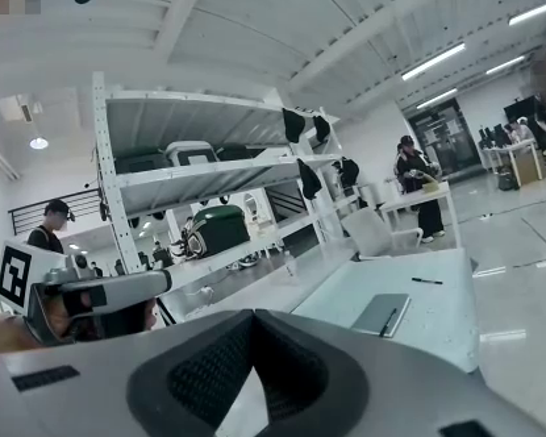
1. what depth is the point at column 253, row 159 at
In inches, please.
42 in.
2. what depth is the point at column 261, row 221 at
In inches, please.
183 in.
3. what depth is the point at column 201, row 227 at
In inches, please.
37 in.
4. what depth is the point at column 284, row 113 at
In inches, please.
54 in.
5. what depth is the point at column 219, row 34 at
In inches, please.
57 in.
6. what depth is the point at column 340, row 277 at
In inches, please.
43 in.
